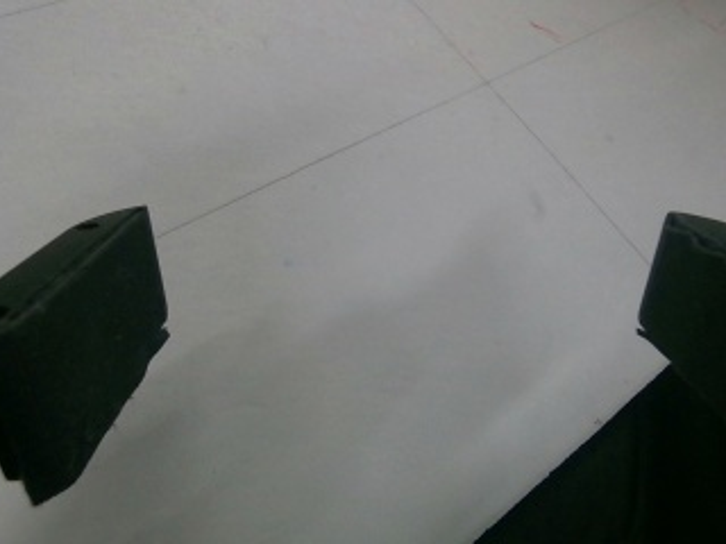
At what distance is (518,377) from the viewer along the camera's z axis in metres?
0.134

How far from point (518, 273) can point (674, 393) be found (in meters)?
0.055

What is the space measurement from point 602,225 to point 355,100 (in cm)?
9.1

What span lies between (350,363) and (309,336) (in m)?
0.013

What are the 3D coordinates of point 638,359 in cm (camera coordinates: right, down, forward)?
(8.1, 2.6, 14.2)

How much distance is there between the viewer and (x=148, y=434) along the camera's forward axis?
0.115 metres

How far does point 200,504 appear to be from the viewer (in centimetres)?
11.1

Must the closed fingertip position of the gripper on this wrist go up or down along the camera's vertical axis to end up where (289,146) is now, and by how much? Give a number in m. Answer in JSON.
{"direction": "up", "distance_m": 0.034}

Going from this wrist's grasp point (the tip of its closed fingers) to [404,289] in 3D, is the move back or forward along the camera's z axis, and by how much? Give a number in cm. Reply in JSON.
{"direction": "forward", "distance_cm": 3.2}

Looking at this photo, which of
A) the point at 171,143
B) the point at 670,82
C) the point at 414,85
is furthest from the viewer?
the point at 670,82

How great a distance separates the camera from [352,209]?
14.7 centimetres

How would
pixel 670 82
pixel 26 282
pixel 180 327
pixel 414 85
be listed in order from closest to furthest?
pixel 26 282
pixel 180 327
pixel 414 85
pixel 670 82

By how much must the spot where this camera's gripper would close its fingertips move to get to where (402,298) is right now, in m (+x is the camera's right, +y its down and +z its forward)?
(0.004, 0.012, 0.031)

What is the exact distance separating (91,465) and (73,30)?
134 millimetres

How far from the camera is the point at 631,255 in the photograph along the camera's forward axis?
0.156 metres

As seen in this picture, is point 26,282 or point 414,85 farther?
point 414,85

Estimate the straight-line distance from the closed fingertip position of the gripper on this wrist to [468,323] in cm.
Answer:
4.3

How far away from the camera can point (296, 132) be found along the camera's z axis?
15.5 cm

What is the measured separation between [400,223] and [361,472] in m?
0.070

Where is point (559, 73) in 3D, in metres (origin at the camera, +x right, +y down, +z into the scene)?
(0.074, -0.075, 0.184)

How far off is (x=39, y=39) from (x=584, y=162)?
7.15 inches

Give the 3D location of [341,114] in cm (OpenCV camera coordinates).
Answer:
(-0.7, -5.1, 16.1)

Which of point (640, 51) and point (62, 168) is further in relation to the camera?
point (640, 51)

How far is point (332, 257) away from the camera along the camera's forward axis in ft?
0.459

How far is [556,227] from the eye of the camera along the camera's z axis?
0.156 metres

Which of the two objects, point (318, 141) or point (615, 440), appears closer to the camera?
point (615, 440)

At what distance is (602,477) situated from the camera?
12.7cm
